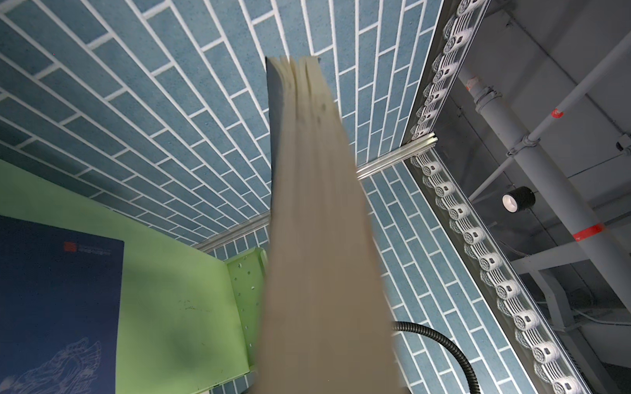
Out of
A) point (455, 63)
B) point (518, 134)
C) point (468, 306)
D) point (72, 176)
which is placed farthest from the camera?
point (518, 134)

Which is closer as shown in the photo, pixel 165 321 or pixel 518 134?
pixel 165 321

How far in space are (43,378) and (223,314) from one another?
30.3 centimetres

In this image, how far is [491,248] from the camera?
777 millimetres

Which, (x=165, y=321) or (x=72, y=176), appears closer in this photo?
(x=165, y=321)

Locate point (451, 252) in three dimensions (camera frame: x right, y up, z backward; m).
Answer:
(0.404, -0.159, -0.791)

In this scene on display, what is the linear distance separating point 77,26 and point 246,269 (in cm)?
40.3

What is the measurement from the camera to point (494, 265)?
760mm

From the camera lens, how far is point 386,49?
54.8 cm

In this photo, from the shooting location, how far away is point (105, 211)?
271 mm

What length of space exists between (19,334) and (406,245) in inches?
32.63

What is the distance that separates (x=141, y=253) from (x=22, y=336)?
0.18 metres

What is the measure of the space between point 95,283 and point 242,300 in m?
0.33

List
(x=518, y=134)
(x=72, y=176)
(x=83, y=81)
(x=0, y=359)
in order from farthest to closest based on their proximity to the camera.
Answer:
(x=518, y=134), (x=72, y=176), (x=83, y=81), (x=0, y=359)

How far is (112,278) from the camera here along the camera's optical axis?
0.19m

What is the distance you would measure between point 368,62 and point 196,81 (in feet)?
1.09

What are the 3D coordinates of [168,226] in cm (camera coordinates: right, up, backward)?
(-43.6, -8.3, -74.0)

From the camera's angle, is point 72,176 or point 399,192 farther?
point 399,192

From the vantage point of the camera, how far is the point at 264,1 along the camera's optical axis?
388 mm

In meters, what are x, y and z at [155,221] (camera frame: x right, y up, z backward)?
(-0.447, -0.066, -0.696)

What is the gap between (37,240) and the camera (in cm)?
14.6

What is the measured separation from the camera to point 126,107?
1.367ft

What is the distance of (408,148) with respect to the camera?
0.91 meters
